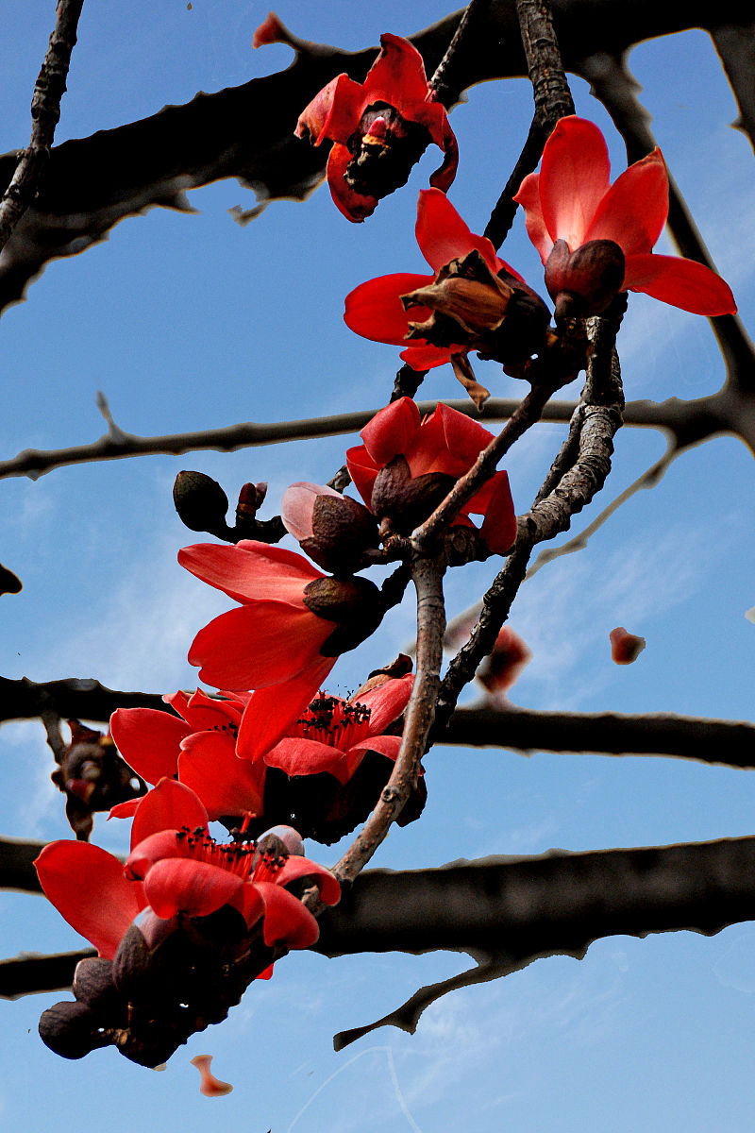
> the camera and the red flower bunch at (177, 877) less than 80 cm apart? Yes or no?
Yes.
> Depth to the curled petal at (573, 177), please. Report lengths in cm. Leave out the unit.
74.8
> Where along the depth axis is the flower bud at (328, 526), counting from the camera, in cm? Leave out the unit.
69.2
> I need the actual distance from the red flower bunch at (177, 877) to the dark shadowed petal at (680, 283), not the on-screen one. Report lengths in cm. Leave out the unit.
40.8
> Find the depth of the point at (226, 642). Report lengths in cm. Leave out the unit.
68.4
